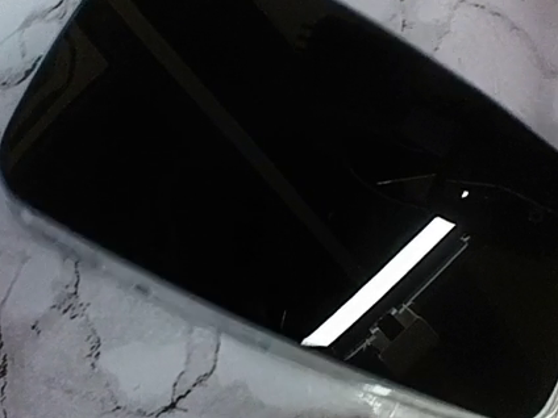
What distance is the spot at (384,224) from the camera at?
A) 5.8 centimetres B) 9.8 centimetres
B) 9.8 centimetres

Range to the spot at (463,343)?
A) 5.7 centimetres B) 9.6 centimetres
B) 9.6 centimetres

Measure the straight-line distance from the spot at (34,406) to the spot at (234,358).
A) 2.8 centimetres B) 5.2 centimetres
B) 5.2 centimetres

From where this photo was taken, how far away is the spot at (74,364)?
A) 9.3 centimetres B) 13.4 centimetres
A) 9.3 centimetres

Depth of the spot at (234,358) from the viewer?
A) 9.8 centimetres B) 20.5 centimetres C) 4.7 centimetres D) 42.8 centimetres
A) 9.8 centimetres

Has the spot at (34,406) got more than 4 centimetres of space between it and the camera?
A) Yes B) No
A) Yes

